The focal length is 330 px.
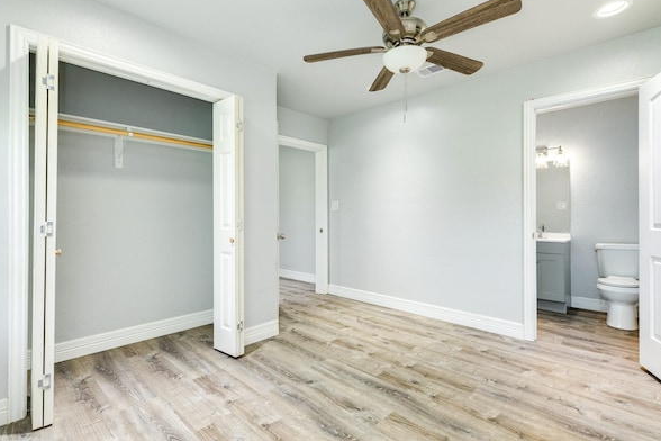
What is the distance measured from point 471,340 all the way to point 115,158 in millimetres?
3688

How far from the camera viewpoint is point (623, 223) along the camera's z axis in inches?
152

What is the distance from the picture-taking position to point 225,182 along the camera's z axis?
286 cm

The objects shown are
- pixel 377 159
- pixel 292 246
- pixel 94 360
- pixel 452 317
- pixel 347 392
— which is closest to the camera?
pixel 347 392

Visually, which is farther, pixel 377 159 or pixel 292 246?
pixel 292 246

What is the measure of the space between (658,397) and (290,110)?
437 centimetres

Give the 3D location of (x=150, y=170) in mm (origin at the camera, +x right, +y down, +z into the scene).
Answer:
(-1746, -488, 3228)

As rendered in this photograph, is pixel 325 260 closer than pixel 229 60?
No

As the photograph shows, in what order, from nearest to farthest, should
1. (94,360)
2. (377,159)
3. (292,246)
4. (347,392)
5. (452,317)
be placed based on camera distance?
(347,392), (94,360), (452,317), (377,159), (292,246)

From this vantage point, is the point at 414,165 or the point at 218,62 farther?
the point at 414,165

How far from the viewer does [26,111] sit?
1.94 metres

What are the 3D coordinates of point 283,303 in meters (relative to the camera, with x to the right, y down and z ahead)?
(-0.62, 1.11, 4.49)

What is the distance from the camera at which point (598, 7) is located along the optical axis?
218 centimetres

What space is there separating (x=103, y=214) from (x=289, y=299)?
8.23 ft

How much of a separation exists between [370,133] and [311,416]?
3.42 metres

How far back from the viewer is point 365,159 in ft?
14.6

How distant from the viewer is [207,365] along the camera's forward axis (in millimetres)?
2666

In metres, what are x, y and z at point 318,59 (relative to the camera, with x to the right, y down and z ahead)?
(-0.08, -1.06, 2.14)

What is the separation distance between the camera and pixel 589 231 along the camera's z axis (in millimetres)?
4079

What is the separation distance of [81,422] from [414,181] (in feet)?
11.7

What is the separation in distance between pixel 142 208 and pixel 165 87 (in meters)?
1.23

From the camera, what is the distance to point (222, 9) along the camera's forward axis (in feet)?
7.50

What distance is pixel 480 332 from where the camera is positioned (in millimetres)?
3334
